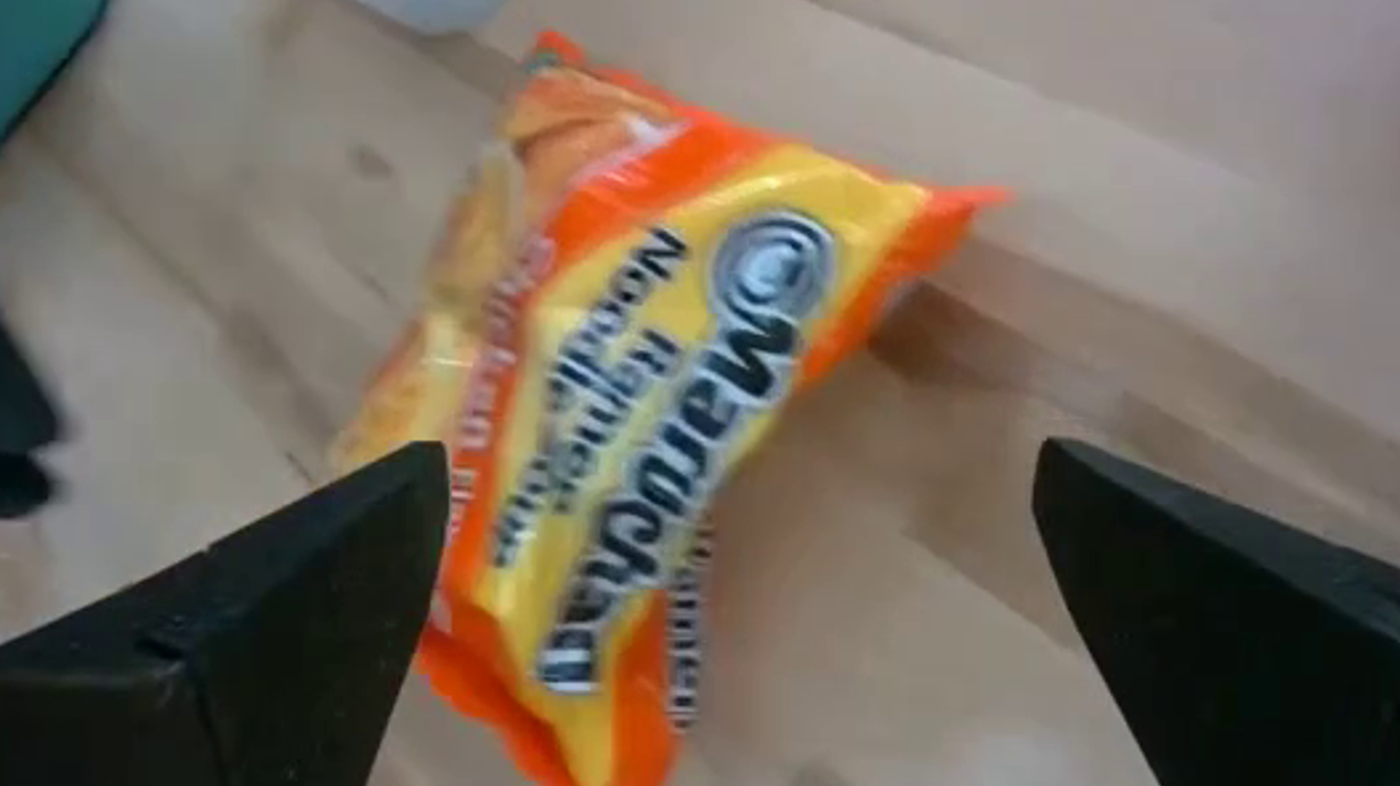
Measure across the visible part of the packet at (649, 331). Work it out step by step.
Real span ≈ 12.3 cm
Opposite edges: (447, 697), (760, 132)
Span in pixels = √((760 - 447)² + (697 - 132)²) = 646 px
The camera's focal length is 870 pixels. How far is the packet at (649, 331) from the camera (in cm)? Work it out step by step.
Depth = focal length · real span / span in pixels = 870 · 12.3 / 646 = 16.6 cm
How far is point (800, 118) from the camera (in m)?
0.196
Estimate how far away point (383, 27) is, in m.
0.271
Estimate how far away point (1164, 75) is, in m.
0.162
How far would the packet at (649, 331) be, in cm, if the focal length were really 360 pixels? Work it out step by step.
Depth = focal length · real span / span in pixels = 360 · 12.3 / 646 = 6.9 cm
